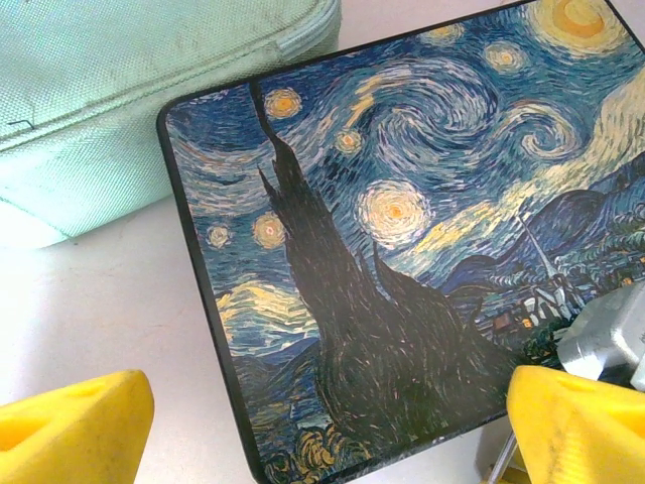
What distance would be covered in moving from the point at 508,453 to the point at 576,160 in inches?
5.86

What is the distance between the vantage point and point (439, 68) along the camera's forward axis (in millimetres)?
194

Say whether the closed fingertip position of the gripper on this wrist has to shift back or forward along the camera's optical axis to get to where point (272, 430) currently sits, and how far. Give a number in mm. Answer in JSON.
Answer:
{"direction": "forward", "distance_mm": 50}

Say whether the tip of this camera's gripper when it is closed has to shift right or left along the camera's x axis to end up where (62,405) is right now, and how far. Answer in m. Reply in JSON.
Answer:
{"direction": "left", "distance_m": 0.050}

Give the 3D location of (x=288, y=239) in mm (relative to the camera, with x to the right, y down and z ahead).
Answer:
(-14, -1, 167)

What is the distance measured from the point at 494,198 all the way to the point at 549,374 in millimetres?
106

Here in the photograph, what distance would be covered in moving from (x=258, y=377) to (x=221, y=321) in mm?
26

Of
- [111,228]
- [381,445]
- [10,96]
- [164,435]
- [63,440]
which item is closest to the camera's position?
[63,440]

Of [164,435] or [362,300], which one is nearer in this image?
[362,300]

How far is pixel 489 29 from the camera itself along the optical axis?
0.662 feet

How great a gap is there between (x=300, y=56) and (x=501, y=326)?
0.530 ft

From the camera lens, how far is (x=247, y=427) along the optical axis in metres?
0.143

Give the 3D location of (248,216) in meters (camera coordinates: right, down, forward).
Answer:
(-0.032, -0.011, 0.169)

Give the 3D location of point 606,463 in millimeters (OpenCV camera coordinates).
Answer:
(46, 36, 63)

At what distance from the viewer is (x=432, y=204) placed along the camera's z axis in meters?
0.173

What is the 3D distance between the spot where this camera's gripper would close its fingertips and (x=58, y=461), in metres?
0.054

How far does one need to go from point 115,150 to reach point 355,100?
12.4 cm

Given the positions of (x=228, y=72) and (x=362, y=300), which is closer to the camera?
(x=362, y=300)

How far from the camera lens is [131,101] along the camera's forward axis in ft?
0.621

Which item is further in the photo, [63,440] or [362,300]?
[362,300]

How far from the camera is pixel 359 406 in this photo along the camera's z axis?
148 millimetres

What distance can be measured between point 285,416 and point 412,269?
0.076 meters

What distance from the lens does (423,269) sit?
16.4cm

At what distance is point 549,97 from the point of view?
19.0cm

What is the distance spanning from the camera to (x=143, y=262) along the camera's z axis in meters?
0.251

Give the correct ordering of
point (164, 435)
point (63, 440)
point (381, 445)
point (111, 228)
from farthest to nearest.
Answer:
point (111, 228) > point (164, 435) > point (381, 445) > point (63, 440)

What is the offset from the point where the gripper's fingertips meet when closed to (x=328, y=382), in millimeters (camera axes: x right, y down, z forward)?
(0, 19, 57)
